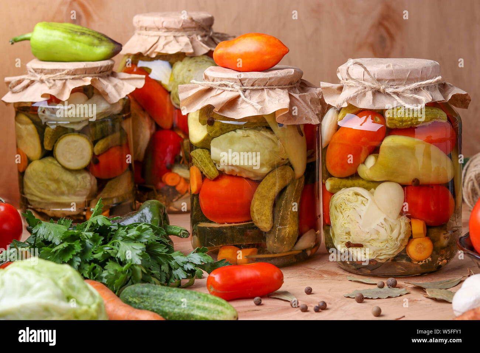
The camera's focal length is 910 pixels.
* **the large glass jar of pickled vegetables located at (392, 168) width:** 147mm
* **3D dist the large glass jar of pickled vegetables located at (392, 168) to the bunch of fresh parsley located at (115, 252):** 300mm
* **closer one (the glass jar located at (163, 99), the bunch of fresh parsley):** The bunch of fresh parsley
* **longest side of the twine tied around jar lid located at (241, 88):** 117mm
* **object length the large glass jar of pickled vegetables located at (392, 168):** 231mm
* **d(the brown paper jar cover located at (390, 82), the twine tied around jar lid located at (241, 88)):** 159mm
